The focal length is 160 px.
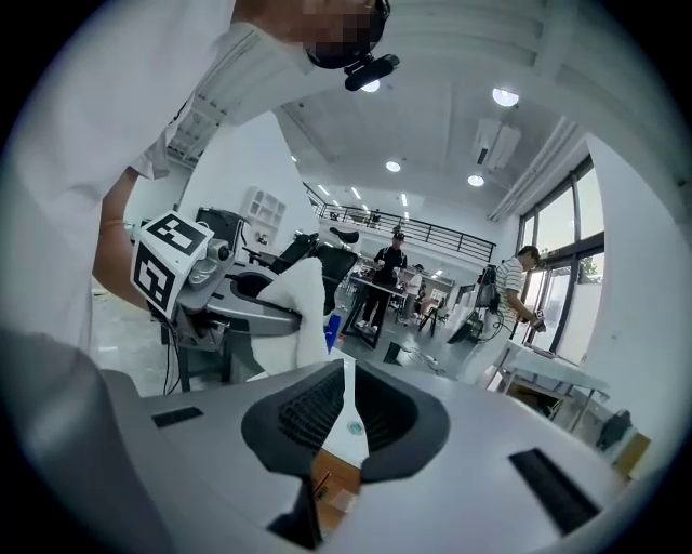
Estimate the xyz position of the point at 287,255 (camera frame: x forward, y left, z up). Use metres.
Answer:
(2.022, 0.810, 0.315)

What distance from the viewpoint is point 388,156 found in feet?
17.181

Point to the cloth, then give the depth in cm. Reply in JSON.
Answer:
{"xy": [303, 292], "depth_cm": 14.9}

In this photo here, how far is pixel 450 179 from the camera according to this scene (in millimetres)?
5044

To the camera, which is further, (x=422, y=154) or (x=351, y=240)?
(x=422, y=154)

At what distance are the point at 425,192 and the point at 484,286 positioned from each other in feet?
21.003

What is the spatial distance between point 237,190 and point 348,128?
4.427 meters

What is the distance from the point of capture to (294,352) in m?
0.166

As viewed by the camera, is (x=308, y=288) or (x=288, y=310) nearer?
(x=308, y=288)

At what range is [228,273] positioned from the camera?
0.173 meters

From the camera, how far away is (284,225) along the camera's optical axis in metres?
4.388

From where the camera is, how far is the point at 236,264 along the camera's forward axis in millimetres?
192

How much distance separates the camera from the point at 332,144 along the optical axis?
5.368m

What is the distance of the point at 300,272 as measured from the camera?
158 mm

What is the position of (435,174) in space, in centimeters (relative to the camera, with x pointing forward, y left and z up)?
(518.5, -327.5, 404.0)

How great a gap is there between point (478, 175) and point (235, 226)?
6.864 metres

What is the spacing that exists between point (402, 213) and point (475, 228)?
3.300 metres

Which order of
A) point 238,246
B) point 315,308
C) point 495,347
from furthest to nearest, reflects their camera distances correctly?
point 238,246, point 495,347, point 315,308
